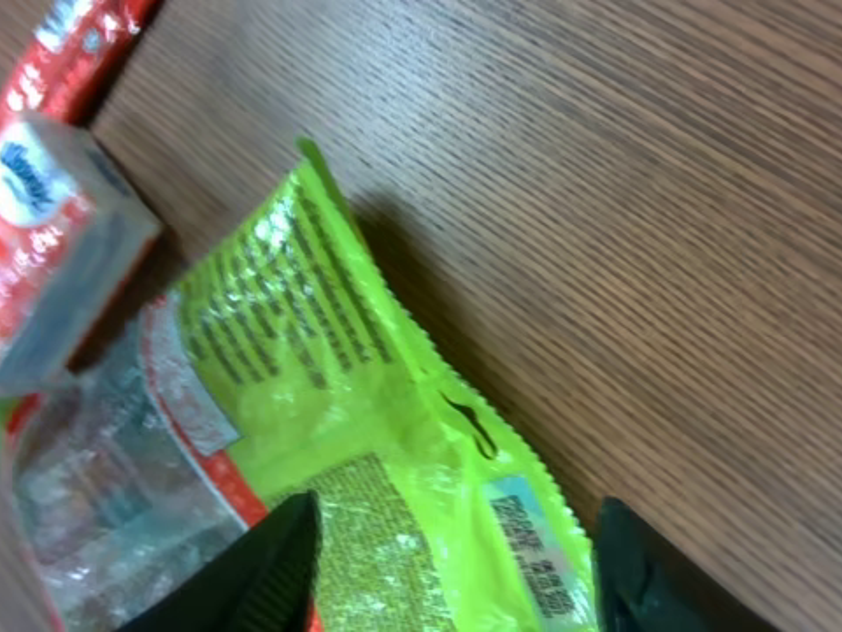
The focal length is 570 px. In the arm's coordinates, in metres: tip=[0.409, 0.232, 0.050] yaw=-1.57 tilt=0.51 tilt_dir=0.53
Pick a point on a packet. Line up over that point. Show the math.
Packet: at (272, 392)
Where the gripper would land: (508, 459)
Offset right in the image ≈ -0.063 m
Offset up in the image ≈ 0.014 m
Image right, in the arm's axes = (cos(yaw), sin(yaw)) = (cos(-1.57), sin(-1.57)) = (0.001, -1.000)
Image up, in the arm's axes = (-sin(yaw), cos(yaw)) = (1.000, 0.001)
Move = offset right * image right + offset up * image up = -0.063 * (0.001, -1.000) + 0.014 * (1.000, 0.001) = (0.014, 0.063) m
New position = tip + move = (0.409, 0.232) + (0.014, 0.063) = (0.423, 0.295) m
Length of the move = sqrt(0.014^2 + 0.063^2) = 0.065 m
Lined up to begin with (within 0.02 m)? 0.065 >= 0.02, so no
